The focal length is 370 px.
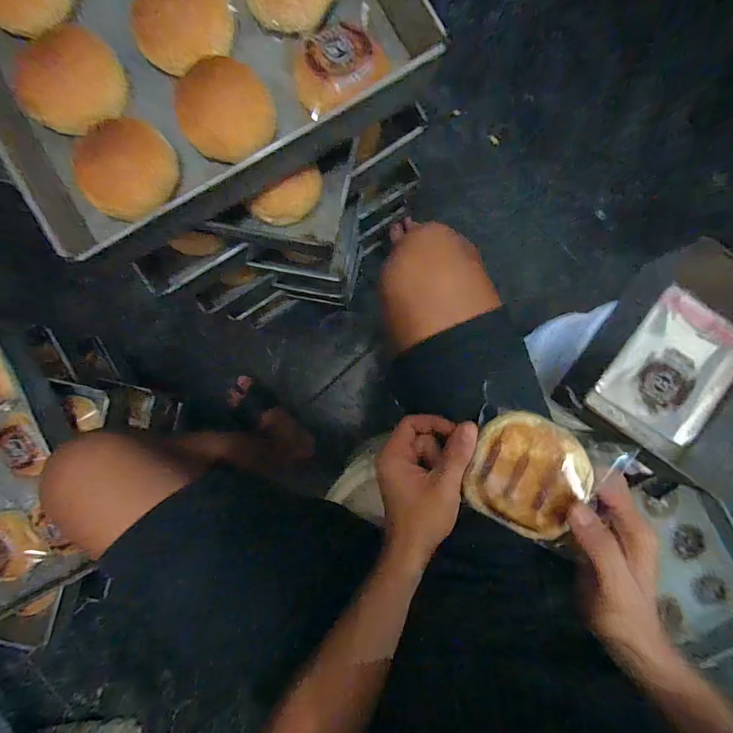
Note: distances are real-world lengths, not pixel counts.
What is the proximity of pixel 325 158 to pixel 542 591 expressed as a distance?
51.3 cm

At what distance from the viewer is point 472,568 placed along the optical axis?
398 millimetres

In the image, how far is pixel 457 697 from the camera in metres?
0.35

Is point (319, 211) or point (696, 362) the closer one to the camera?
point (319, 211)

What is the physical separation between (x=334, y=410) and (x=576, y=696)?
2.120 ft

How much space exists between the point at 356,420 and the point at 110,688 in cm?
84.1

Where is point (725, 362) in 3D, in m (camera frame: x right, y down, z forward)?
(0.514, -0.006, 0.536)

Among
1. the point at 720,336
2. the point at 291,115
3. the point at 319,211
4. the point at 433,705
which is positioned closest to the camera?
the point at 433,705

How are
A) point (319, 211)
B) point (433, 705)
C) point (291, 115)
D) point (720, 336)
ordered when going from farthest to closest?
1. point (720, 336)
2. point (319, 211)
3. point (291, 115)
4. point (433, 705)

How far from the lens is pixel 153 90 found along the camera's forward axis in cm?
41.7

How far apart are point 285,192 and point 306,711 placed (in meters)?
0.49

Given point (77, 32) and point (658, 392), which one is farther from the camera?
point (658, 392)

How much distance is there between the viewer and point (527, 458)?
305 mm

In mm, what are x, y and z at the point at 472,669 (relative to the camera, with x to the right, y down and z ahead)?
(102, 292, 360)

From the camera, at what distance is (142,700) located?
873mm

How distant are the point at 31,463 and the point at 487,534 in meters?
0.63

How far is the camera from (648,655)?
262mm

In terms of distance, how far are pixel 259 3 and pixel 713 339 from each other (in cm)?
71.4

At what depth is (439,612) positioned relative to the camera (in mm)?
388

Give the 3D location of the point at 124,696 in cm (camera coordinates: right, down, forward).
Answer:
(-55.1, 75.2, 85.5)

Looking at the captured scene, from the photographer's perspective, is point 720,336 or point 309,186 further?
point 720,336

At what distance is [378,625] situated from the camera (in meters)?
0.32

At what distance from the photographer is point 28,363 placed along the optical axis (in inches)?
21.15
